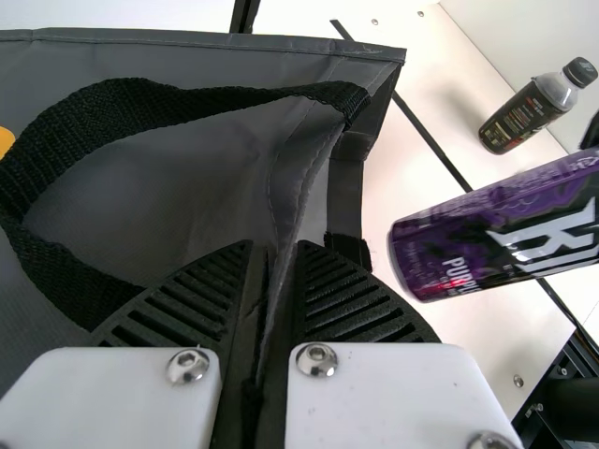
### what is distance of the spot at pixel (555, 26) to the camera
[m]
I'd say 0.627 metres.

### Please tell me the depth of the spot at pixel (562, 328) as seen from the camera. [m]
0.490 metres from the camera.

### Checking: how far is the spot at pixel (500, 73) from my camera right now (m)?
The spot at pixel (500, 73) sits about 0.722 metres away.

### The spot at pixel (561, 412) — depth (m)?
I'd say 0.419 metres.

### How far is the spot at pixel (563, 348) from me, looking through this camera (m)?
Somewhere near 0.480 metres.

